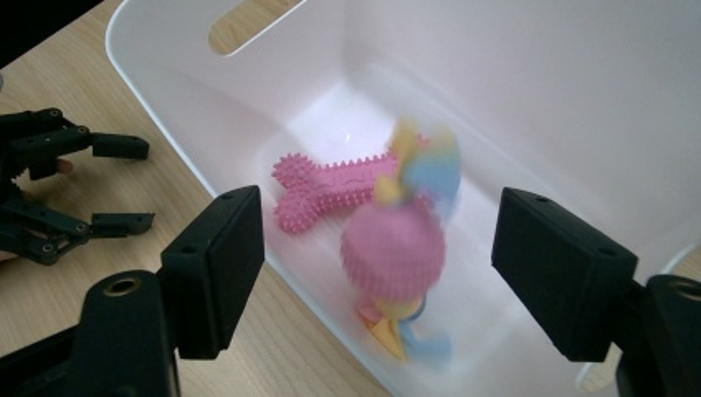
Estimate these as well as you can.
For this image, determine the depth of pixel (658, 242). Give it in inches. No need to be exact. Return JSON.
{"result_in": 7}

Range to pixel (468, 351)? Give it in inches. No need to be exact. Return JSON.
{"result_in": 9}

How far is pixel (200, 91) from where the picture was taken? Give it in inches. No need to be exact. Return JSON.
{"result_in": 9}

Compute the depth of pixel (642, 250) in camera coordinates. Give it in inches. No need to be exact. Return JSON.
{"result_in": 7}

